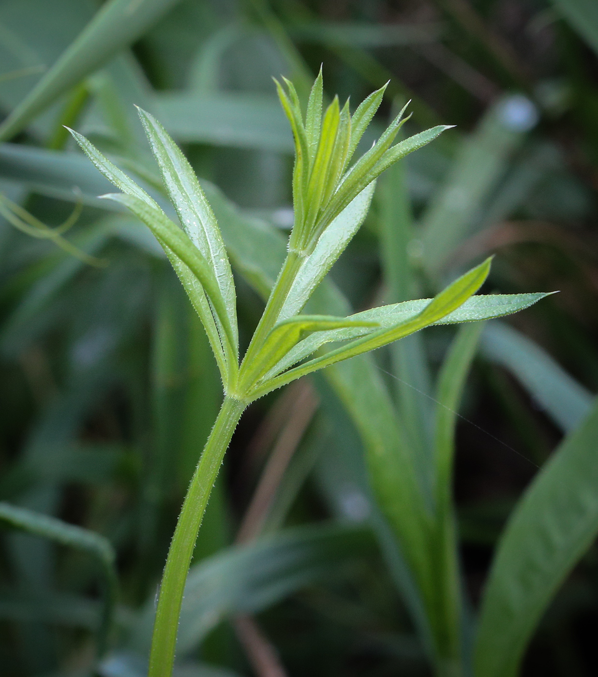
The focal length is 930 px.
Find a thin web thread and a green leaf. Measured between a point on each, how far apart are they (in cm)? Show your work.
Thin web thread: pixel (460, 417), depth ≈ 10.4 cm
Green leaf: pixel (443, 493), depth ≈ 11.3 cm
Offset across the image ≈ 1.0 cm
Depth offset = 11.3 − 10.4 = 0.9 cm
Total distance = √(offset across the image² + depth offset²) = √(1.0² + 0.9²) = 1.3 cm
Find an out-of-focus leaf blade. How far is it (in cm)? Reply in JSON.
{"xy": [256, 578], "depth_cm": 13.4}
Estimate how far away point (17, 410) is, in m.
0.188
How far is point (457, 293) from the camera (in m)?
0.070
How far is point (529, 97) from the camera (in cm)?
20.0
